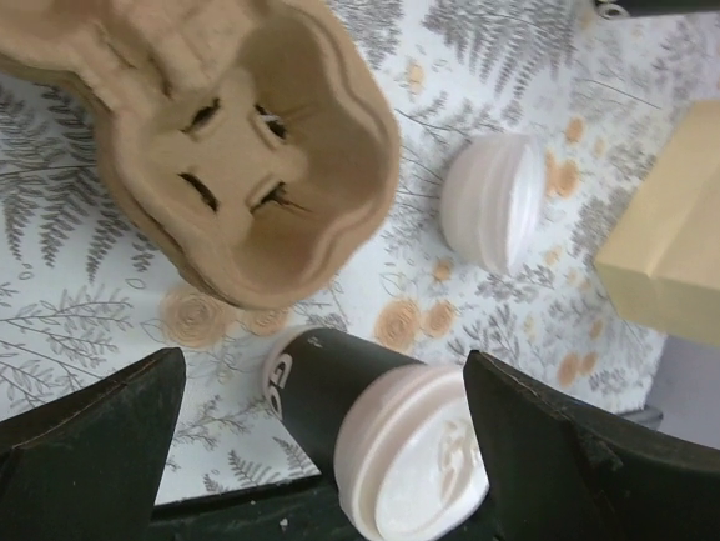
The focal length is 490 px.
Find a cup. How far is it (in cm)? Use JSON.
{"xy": [382, 421], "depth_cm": 19.7}
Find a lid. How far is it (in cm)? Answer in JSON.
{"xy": [409, 474], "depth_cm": 20.8}
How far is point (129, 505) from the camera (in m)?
0.107
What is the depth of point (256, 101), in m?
0.212
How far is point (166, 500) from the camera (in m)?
0.279
